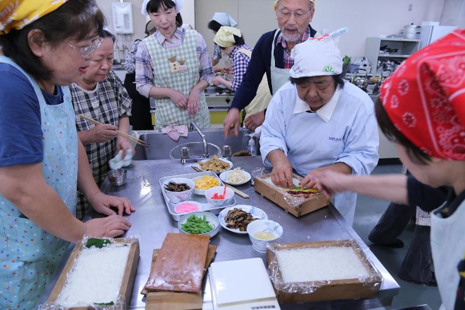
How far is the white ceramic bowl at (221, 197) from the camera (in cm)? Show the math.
Edges: (204, 195), (234, 195)
Actual size ≈ 14.7 cm
Size in pixels = 234 - 204 = 30 px
Focal length ≈ 300 px
Depth = focal length · actual size / size in pixels = 300 · 14.7 / 30 = 147.0 cm
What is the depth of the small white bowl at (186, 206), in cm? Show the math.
Edges: (173, 209), (201, 204)
Actual size ≈ 13.8 cm
Size in pixels = √((201 - 173)² + (209 - 204)²) = 28 px
Depth = focal length · actual size / size in pixels = 300 · 13.8 / 28 = 147.9 cm
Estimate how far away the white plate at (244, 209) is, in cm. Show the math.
Edges: (218, 218), (268, 218)
Actual size ≈ 23.7 cm
Size in pixels = 268 - 218 = 50 px
Depth = focal length · actual size / size in pixels = 300 · 23.7 / 50 = 142.2 cm
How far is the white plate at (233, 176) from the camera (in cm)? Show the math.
Edges: (222, 181), (249, 173)
Actual size ≈ 16.9 cm
Size in pixels = √((249 - 222)² + (181 - 173)²) = 28 px
Depth = focal length · actual size / size in pixels = 300 · 16.9 / 28 = 181.1 cm
